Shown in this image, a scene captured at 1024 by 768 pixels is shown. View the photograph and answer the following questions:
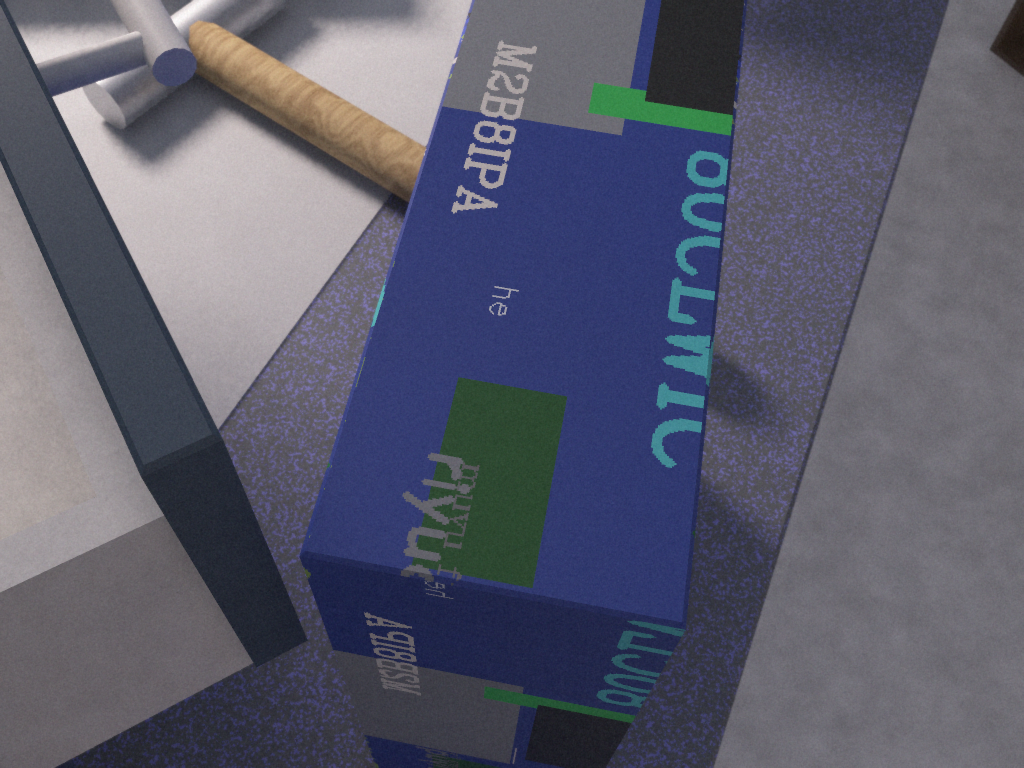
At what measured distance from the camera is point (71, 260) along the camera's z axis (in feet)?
0.525

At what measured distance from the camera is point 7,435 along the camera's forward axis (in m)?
0.247

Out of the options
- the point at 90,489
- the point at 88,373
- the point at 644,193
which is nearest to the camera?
the point at 88,373

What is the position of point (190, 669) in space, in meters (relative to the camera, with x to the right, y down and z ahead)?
(-0.065, 0.058, 0.209)

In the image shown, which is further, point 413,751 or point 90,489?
point 413,751

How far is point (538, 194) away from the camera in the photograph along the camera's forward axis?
0.657 feet

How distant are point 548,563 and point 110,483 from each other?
69 millimetres

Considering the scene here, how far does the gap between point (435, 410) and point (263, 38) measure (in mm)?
401

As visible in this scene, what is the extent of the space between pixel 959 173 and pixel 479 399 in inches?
71.64

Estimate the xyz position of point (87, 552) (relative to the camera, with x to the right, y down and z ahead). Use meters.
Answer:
(-0.063, 0.025, 0.154)

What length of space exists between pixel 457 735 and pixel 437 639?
0.072 m

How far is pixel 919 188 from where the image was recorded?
1.759 m

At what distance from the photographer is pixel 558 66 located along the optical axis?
0.219 metres

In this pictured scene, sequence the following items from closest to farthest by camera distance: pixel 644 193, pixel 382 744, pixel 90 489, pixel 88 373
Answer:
pixel 88 373, pixel 644 193, pixel 90 489, pixel 382 744

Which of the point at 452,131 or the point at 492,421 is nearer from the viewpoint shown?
the point at 492,421

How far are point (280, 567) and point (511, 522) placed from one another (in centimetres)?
23.0

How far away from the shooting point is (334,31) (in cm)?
52.1

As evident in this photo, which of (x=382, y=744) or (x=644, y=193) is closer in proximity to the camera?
(x=644, y=193)

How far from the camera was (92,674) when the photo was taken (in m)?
0.187

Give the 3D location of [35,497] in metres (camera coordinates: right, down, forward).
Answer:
(-0.110, 0.026, 0.239)

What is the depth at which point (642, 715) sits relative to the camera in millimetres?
352

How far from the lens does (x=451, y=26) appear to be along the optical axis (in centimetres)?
52.7

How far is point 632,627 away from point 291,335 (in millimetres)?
293
